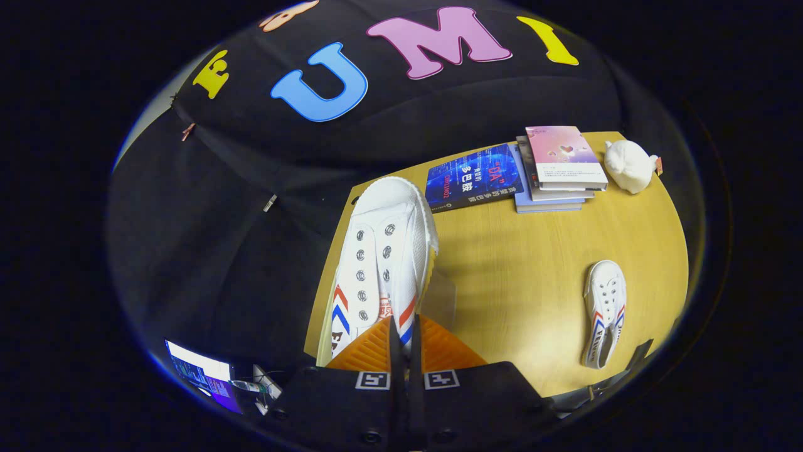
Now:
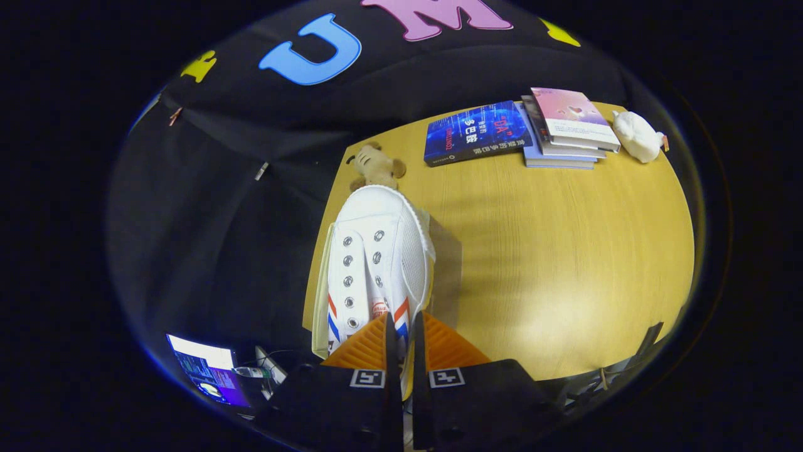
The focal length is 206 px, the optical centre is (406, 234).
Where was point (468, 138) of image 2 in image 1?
[464, 186]
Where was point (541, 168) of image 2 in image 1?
[530, 213]
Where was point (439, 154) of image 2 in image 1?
[437, 202]
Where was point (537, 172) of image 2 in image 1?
[527, 218]
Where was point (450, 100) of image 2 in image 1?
[449, 143]
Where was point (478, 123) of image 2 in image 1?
[474, 171]
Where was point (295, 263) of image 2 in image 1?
[298, 293]
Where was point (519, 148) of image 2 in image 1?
[511, 195]
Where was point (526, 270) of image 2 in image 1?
[513, 307]
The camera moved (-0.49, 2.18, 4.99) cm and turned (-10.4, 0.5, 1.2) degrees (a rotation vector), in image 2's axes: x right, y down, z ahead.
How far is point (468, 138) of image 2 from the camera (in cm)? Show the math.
Same point in image 1: (464, 186)
Lens distortion: too large to triangulate
Depth ≈ 41.3 cm
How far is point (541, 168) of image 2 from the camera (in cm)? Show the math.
Same point in image 1: (530, 213)
Lens distortion: too large to triangulate
Depth ≈ 34.8 cm
